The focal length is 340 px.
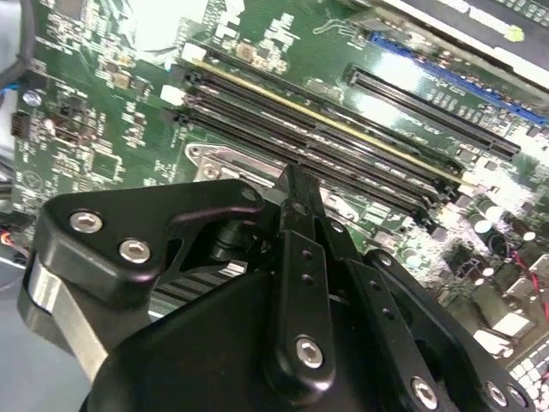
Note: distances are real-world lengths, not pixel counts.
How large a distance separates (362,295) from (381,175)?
107 millimetres

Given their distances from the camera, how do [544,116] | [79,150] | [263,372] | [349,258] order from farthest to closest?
[79,150], [544,116], [349,258], [263,372]

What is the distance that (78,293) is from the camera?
6.8cm

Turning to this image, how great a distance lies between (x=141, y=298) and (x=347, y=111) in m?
0.135

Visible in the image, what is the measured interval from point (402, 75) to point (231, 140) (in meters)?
0.090

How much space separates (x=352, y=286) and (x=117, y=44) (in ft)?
0.510

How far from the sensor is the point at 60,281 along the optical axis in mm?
69

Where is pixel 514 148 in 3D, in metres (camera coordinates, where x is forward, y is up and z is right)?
(0.162, 0.026, 0.116)

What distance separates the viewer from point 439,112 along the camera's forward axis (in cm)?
15.8

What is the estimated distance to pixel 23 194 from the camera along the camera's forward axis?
0.677ft

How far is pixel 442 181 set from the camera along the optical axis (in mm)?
175

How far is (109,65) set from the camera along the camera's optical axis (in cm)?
16.7

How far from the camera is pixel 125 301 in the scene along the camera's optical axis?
6.9 centimetres

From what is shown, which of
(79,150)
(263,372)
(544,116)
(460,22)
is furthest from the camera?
(79,150)

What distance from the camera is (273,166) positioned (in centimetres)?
18.5

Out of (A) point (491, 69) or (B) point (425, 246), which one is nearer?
(A) point (491, 69)

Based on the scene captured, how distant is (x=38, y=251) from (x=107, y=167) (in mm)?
136

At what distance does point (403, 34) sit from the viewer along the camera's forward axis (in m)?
0.099

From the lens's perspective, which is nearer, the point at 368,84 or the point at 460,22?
the point at 460,22

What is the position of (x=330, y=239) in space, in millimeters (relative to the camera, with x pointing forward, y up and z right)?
(118, -12, 20)

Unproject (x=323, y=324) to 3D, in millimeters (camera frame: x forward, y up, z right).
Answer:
(72, -26, 11)

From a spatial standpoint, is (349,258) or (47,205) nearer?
(47,205)

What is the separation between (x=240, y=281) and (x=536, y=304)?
196mm
